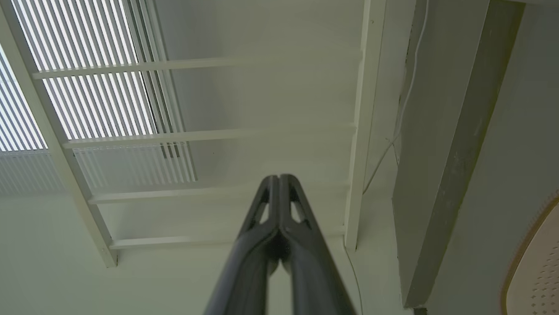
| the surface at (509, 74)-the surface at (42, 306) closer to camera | the surface at (509, 74) |
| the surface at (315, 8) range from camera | 905 millimeters |
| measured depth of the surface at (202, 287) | 1023 millimeters |
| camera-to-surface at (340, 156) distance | 1136 millimeters |
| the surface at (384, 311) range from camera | 1019 millimeters |
